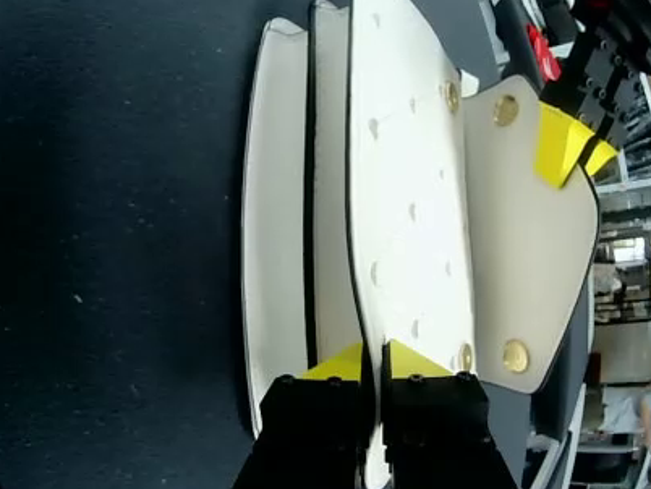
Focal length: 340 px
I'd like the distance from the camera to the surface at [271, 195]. 0.14 m
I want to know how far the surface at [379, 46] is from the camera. 0.12 m
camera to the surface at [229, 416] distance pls 0.12 m
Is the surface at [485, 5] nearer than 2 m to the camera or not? yes
